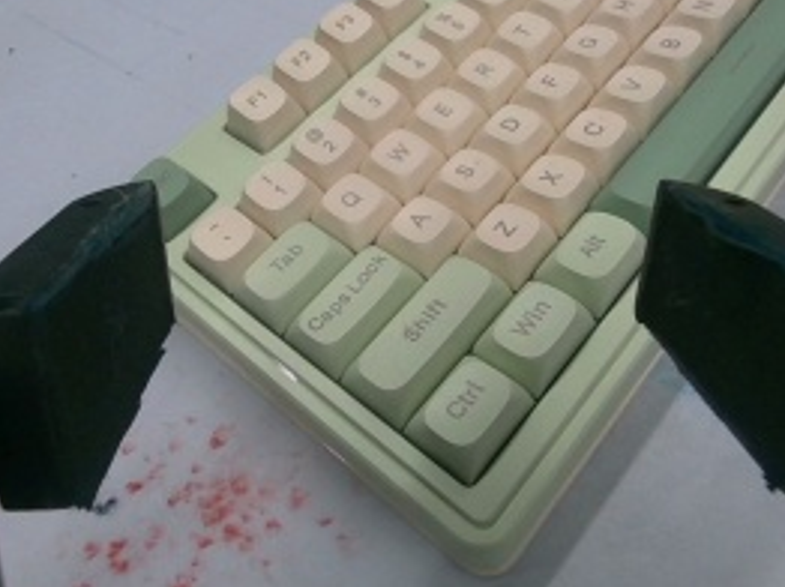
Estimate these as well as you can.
Which vertical direction in the frame gets the Ctrl key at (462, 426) over to the keyboard at (594, 49)?
up
Pretend the robot grabs the keyboard at (594, 49) and brings it to the Ctrl key. Does the gripper carry it left or right in the frame?
left
width of the Ctrl key more than 1.3 inches?
no
